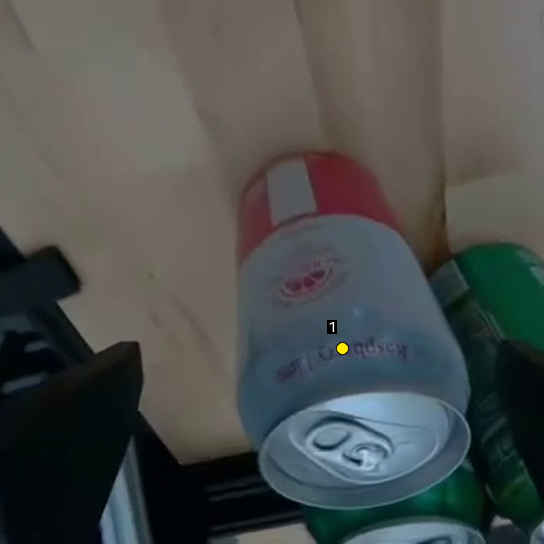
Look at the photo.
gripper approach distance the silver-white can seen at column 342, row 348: 0.008 m
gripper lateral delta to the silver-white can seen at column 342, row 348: right 0.009 m
